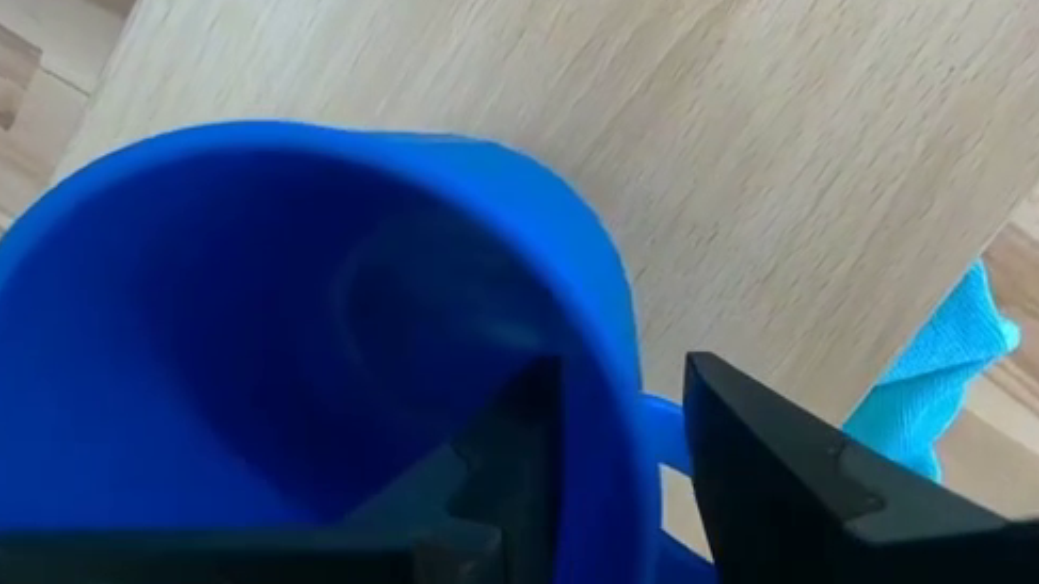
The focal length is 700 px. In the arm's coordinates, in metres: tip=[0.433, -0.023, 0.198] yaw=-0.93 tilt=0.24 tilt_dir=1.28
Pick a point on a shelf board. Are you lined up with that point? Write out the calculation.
Shelf board: at (681, 116)
Where the gripper would land: (632, 381)
Error right in the image: about 0.008 m
Error up in the image: about 0.044 m
Image right, in the arm's axes = (cos(yaw), sin(yaw)) = (cos(-0.93), sin(-0.93)) = (0.598, -0.802)
Image up, in the arm's axes = (-sin(yaw), cos(yaw)) = (0.802, 0.598)
Move = error right * image right + error up * image up = 0.008 * (0.598, -0.802) + 0.044 * (0.802, 0.598) = (0.040, 0.020) m
Target = tip + move = (0.433, -0.023) + (0.040, 0.020) = (0.473, -0.003) m
Length of the move = sqrt(0.040^2 + 0.020^2) = 0.045 m
Lined up (within 0.02 m)? 0.045 >= 0.02, so no
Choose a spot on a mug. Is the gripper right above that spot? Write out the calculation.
Mug: at (278, 348)
Where the gripper would land: (632, 381)
Error right in the image: about -0.068 m
Error up in the image: about -0.002 m
Image right, in the arm's axes = (cos(yaw), sin(yaw)) = (cos(-0.93), sin(-0.93)) = (0.598, -0.802)
Image up, in the arm's axes = (-sin(yaw), cos(yaw)) = (0.802, 0.598)
Move = error right * image right + error up * image up = -0.068 * (0.598, -0.802) + (-0.002) * (0.802, 0.598) = (-0.042, 0.053) m
Target = tip + move = (0.433, -0.023) + (-0.042, 0.053) = (0.391, 0.030) m
Length of the move = sqrt((-0.042)^2 + 0.053^2) = 0.068 m
Lined up (within 0.02 m)? 0.068 >= 0.02, so no
